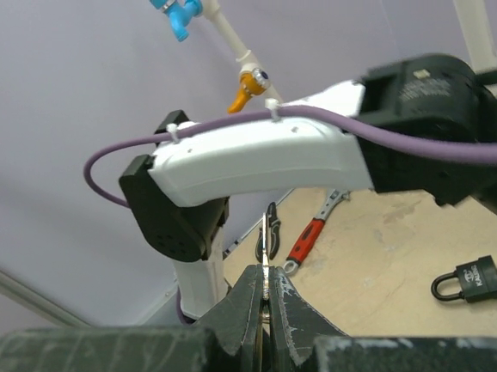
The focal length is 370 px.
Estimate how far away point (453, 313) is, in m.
0.501
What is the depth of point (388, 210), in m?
0.689
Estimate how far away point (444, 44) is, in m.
0.864
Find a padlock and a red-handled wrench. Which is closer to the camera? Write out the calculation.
Padlock: at (475, 274), depth ≈ 49.0 cm
Red-handled wrench: at (311, 238), depth ≈ 73.4 cm
Comparison: 49.0 < 73.4
Closer: padlock
